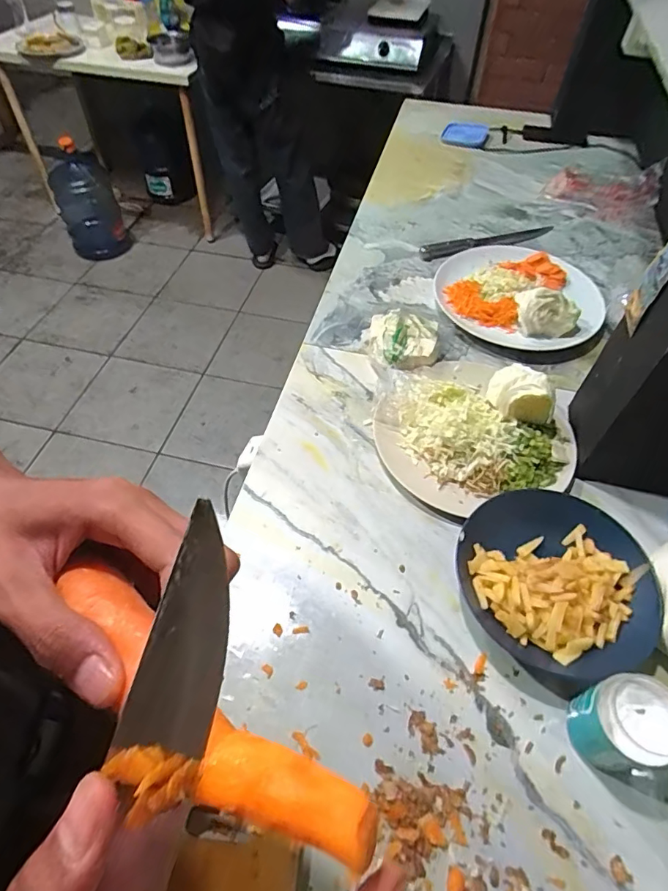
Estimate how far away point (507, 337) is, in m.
0.77
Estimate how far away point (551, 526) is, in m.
0.49
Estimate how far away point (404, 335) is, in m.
0.71
